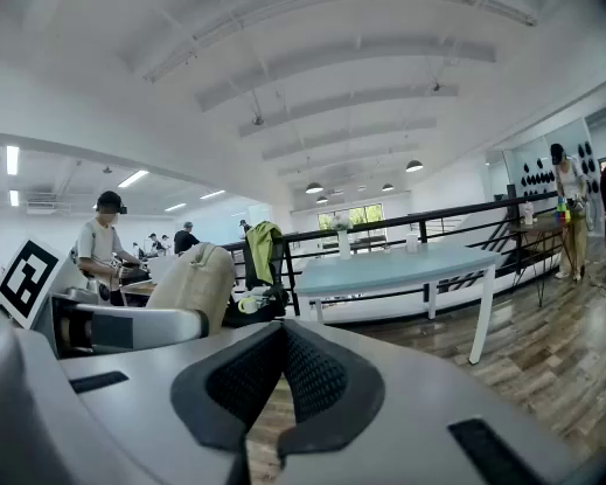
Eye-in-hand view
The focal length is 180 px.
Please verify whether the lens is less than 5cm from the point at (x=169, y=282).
No
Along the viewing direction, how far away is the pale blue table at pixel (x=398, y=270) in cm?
91cm
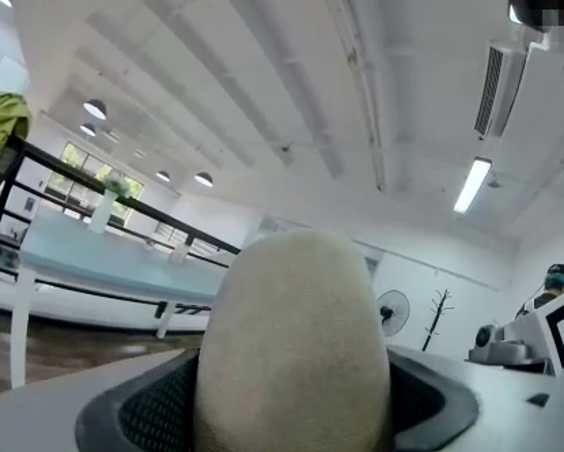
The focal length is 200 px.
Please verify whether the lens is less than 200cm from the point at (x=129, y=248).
Yes
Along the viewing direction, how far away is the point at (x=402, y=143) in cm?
293cm
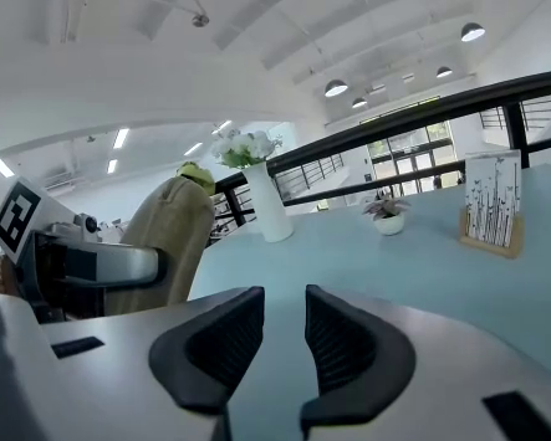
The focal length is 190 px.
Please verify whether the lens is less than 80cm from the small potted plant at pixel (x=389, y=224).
Yes
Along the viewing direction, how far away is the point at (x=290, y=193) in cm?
428cm
